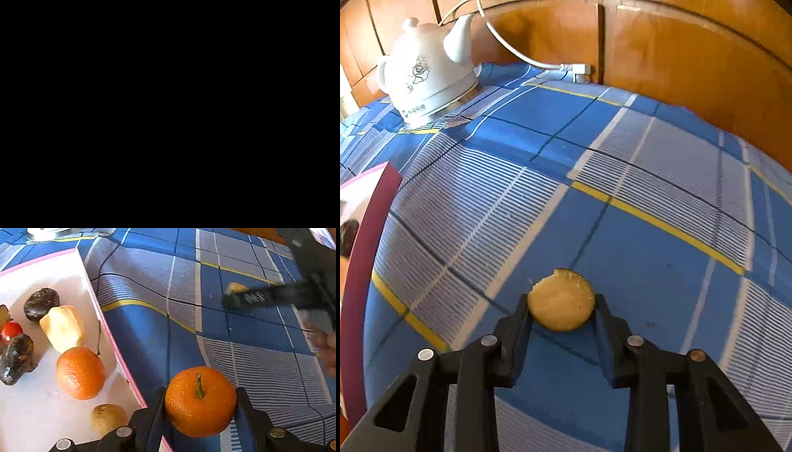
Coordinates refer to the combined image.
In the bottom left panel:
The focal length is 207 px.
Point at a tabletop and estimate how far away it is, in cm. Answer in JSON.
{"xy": [255, 362], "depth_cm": 22.8}
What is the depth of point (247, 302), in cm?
18.5
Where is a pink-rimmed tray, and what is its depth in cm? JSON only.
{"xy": [116, 355], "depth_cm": 15.3}
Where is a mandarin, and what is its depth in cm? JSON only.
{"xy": [199, 402], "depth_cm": 9.6}
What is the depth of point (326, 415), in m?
0.187
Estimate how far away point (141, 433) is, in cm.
7.5
